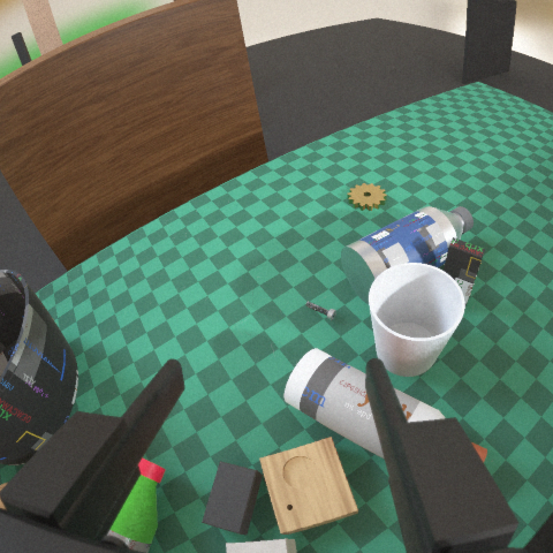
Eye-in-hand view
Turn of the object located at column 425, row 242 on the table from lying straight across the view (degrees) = 27
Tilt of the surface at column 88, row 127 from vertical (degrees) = 0
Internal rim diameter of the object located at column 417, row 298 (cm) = 7.1
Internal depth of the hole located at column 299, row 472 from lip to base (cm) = 0.3
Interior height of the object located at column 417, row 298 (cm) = 7.3
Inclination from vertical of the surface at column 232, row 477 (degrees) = 90
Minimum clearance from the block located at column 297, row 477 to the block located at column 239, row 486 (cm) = 0.5
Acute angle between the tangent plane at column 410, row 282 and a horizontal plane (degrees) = 84
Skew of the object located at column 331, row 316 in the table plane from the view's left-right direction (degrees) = 36
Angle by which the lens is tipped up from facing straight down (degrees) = 43
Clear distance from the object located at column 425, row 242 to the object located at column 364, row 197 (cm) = 7.3
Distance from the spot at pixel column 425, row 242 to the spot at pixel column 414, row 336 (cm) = 9.1
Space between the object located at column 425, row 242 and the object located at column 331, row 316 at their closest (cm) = 3.1
